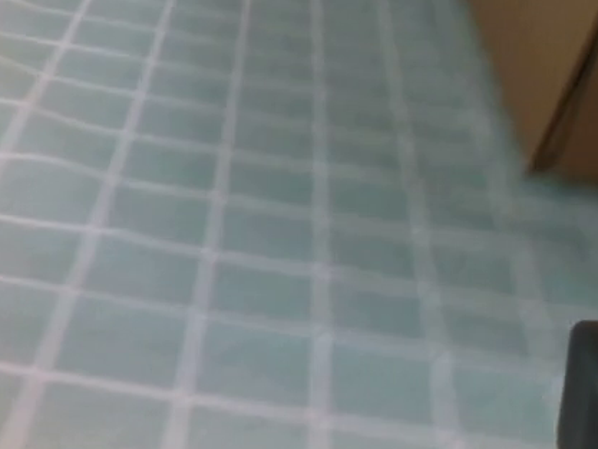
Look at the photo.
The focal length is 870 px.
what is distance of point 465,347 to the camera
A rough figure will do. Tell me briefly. That's 319mm.
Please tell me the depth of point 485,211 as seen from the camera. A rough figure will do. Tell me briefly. The camera is 392mm from point 485,211.
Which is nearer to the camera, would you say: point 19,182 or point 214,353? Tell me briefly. That would be point 214,353.
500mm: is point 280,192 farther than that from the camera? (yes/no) No
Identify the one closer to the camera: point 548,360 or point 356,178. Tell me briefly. Closer: point 548,360
